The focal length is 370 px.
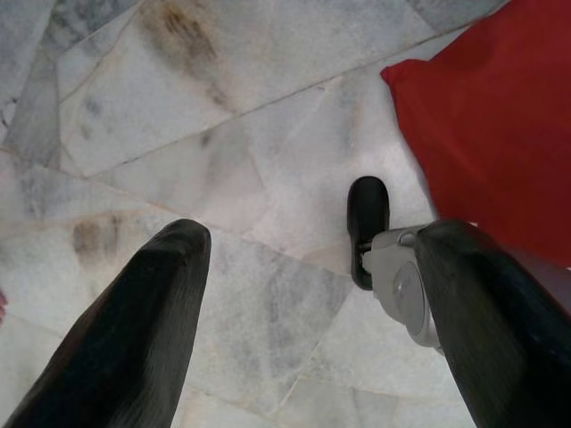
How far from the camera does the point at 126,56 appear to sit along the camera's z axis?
65.7 centimetres

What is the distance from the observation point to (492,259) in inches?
2.78

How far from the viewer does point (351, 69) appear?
2.015ft

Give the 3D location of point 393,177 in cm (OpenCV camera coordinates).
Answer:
(18.5, -6.5, 62.1)

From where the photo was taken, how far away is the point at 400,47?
1.974 ft

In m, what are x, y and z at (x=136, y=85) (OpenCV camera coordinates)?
(-0.278, -0.240, 0.659)

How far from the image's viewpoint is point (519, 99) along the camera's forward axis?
0.393 m

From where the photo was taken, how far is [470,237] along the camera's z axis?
0.081 m

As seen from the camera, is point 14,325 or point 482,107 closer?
point 482,107

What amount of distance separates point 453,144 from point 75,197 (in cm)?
67.5

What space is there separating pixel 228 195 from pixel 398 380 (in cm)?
45.5

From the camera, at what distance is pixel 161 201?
26.47 inches

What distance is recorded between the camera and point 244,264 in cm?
66.2

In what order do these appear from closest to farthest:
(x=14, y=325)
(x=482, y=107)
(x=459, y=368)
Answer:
(x=459, y=368), (x=482, y=107), (x=14, y=325)

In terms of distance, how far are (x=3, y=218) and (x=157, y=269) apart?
846mm

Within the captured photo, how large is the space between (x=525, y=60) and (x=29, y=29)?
0.814 metres

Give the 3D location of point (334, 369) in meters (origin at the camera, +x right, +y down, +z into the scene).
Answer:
(0.087, 0.285, 0.661)

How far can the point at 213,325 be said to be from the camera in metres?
0.681

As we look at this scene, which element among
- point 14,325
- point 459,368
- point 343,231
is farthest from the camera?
point 14,325

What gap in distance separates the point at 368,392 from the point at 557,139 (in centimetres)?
51.3

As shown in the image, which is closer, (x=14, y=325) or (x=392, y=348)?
(x=392, y=348)

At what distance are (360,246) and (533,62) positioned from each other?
336 millimetres

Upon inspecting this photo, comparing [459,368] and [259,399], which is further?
[259,399]
